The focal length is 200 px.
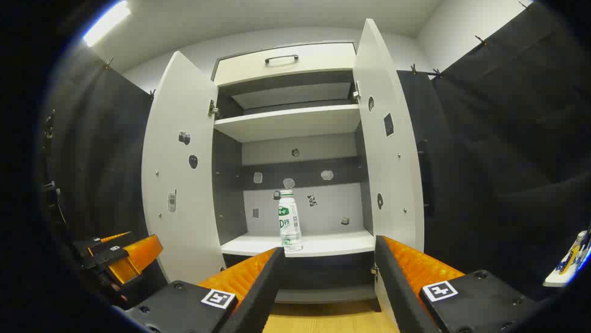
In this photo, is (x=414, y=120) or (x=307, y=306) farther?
(x=414, y=120)

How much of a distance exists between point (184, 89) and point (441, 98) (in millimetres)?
1439

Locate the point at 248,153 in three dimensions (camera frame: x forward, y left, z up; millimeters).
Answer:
(876, 218, 67)

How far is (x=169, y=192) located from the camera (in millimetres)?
364

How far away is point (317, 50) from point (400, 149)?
0.545 metres

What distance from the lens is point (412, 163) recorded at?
25.5 centimetres

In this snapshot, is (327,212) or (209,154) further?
(327,212)

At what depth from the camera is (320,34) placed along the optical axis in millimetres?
1645

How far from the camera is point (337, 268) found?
75.9 cm

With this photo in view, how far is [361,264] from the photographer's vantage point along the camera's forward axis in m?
0.742

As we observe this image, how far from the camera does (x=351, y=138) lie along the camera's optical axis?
821 mm

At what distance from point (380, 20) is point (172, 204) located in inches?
97.57

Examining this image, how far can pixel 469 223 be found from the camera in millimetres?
766

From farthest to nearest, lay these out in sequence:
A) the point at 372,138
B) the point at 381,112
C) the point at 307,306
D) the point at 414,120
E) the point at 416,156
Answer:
the point at 414,120 > the point at 307,306 > the point at 372,138 > the point at 381,112 > the point at 416,156

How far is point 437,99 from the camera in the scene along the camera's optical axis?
3.185ft

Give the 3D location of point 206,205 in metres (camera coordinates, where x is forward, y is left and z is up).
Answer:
(0.521, 0.265, -0.129)

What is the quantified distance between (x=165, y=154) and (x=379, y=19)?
2369 millimetres

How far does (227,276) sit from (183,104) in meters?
0.474

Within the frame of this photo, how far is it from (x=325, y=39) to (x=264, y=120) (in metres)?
1.746

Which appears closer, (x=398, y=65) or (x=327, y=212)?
(x=327, y=212)

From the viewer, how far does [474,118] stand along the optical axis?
0.736 metres

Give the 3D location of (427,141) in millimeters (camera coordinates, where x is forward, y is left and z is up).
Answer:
(952, -778, 170)

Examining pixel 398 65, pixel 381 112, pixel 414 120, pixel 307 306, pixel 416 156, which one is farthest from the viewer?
pixel 398 65
